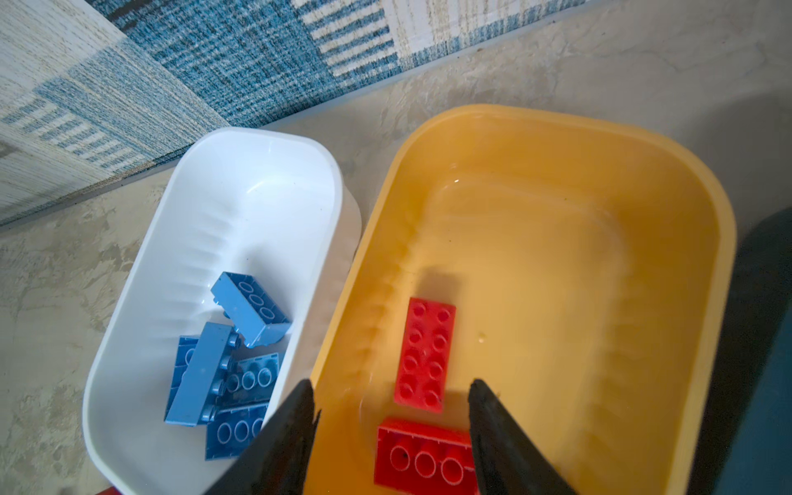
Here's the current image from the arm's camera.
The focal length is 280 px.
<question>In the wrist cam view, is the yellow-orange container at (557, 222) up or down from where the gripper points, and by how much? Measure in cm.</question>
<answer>up: 1.3</answer>
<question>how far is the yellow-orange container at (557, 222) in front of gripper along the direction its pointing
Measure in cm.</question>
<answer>11.8</answer>
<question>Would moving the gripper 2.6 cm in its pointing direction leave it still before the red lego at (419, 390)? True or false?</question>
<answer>True</answer>
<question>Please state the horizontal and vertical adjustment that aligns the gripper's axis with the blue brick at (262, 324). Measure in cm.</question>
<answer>left: 9.6 and down: 5.8</answer>
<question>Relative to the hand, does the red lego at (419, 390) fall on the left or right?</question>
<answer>right</answer>
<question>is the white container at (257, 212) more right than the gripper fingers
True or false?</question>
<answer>False</answer>
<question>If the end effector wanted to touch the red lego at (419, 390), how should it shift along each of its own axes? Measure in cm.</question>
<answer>right: 1.9, down: 7.1 and forward: 5.8</answer>
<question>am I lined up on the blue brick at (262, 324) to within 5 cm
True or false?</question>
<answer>False</answer>
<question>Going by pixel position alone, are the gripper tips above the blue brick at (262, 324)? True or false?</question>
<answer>False</answer>
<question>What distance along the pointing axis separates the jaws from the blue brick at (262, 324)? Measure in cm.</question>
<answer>10.2</answer>
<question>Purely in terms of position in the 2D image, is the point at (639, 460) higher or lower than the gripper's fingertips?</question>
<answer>Lower</answer>
